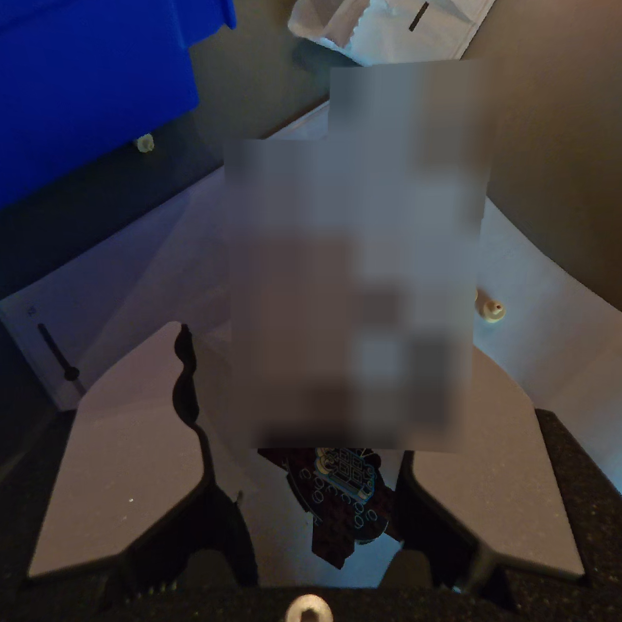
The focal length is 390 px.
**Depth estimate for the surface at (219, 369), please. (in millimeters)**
139

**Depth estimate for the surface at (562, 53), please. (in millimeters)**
193

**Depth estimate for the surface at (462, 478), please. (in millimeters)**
69

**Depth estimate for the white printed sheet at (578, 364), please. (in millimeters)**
134

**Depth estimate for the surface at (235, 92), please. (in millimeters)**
183

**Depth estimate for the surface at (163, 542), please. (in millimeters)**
61

